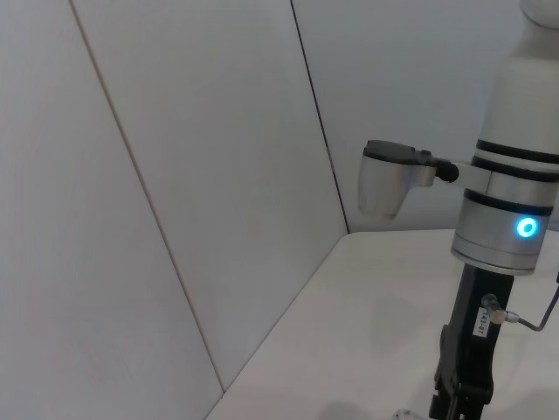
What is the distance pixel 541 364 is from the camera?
527 mm

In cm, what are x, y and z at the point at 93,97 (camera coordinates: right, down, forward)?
(-15.3, -9.7, 45.4)

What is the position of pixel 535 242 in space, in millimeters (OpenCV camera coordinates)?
(163, 19, 334)

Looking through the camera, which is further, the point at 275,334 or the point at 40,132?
the point at 275,334

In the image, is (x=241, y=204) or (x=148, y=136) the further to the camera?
(x=241, y=204)

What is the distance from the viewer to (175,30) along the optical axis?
1.794ft

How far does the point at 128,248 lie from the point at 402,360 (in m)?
0.317

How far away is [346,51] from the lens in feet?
2.552

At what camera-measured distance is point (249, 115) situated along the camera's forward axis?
25.94 inches

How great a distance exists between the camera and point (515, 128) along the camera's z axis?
1.047ft

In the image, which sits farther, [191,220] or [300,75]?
[300,75]

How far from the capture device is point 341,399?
553 mm

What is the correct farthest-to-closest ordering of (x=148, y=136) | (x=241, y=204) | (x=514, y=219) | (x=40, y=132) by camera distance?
(x=241, y=204), (x=148, y=136), (x=40, y=132), (x=514, y=219)

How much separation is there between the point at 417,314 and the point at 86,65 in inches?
18.15

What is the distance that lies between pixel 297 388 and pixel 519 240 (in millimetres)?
332

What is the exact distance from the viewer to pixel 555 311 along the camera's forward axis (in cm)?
59.1

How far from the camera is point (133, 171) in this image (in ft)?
1.610

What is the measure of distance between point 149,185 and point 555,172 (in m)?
0.342

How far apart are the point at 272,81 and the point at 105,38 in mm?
282

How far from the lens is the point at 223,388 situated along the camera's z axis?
0.600 metres

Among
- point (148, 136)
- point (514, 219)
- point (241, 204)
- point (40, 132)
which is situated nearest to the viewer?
point (514, 219)

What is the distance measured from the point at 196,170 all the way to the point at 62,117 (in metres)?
0.169

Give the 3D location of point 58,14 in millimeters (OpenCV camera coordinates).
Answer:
(-171, -158, 428)
